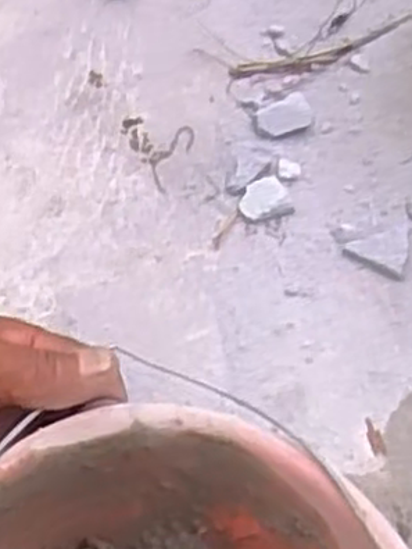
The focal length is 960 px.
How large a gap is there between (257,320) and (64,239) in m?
0.145

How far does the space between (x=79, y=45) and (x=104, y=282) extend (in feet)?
0.708

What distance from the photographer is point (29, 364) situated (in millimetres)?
417

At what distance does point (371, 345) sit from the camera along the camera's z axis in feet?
2.102

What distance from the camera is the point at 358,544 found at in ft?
1.389

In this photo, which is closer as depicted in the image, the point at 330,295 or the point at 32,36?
the point at 330,295

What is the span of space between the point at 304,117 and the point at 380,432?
0.250 m

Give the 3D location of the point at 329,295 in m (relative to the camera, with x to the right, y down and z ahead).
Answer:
(0.084, 0.014, 0.659)

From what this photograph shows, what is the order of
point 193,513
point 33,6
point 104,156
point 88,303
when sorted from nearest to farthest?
point 193,513 → point 88,303 → point 104,156 → point 33,6

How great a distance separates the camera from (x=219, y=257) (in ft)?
2.185

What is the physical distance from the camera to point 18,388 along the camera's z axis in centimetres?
41.5

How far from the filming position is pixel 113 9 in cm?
78.1

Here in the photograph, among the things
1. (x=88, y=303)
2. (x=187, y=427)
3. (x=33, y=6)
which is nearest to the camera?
(x=187, y=427)

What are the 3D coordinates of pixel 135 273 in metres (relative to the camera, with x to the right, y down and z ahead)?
(-0.048, -0.001, 0.658)

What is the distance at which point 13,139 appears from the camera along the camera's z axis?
2.322ft

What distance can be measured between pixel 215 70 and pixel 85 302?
23.0cm

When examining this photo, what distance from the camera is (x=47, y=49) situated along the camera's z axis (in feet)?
2.479

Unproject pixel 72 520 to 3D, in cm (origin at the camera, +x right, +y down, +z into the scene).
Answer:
(-6.5, 12.1, 47.2)

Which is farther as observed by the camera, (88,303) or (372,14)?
(372,14)

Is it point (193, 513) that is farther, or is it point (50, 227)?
point (50, 227)

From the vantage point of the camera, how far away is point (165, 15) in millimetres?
787

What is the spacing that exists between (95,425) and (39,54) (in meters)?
0.405

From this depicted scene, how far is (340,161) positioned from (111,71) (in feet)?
0.625
